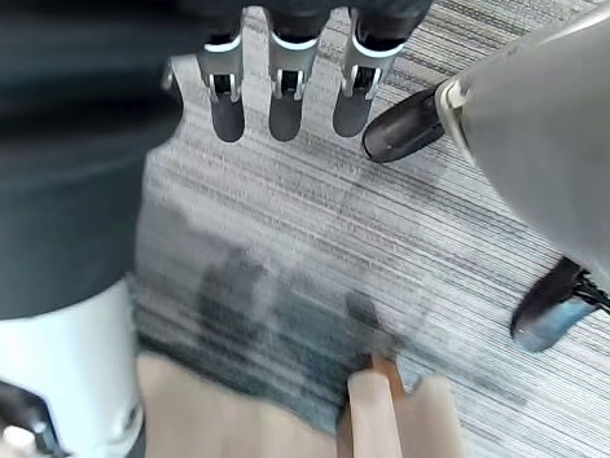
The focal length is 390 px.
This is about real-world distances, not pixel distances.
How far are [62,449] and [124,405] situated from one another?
0.57 inches

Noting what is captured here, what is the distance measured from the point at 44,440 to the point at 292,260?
54.1cm

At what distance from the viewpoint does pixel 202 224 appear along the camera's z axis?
61.4cm

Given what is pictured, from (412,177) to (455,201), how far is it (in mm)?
70

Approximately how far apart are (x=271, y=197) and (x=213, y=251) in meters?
0.130

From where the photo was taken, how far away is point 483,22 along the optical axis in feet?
1.784

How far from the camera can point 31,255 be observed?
56 millimetres

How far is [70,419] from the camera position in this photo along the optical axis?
7.6cm

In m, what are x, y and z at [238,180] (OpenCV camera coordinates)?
(-0.104, -0.076, 0.603)

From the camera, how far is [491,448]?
0.658 metres

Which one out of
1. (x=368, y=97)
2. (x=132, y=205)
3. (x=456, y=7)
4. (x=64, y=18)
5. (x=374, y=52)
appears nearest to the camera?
(x=64, y=18)

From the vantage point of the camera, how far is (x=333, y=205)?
600 millimetres

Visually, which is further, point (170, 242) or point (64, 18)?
point (170, 242)

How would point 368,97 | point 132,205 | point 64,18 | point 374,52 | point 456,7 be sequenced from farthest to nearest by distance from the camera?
point 456,7
point 368,97
point 374,52
point 132,205
point 64,18

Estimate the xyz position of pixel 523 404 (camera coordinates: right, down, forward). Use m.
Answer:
(0.334, 0.271, 0.648)

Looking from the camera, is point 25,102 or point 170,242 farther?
point 170,242

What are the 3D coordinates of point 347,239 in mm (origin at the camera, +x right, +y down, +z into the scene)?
(64, 17, 608)

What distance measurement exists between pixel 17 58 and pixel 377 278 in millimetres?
600

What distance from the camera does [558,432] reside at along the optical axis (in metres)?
0.655

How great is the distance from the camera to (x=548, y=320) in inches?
23.26

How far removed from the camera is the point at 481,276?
2.017 feet

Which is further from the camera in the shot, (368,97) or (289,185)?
(289,185)
